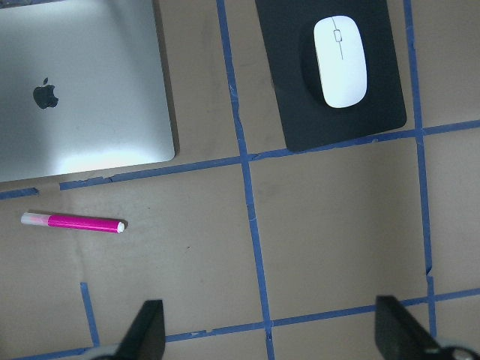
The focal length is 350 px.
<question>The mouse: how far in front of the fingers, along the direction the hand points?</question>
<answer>11.3 in</answer>
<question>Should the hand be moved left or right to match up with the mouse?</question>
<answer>right</answer>
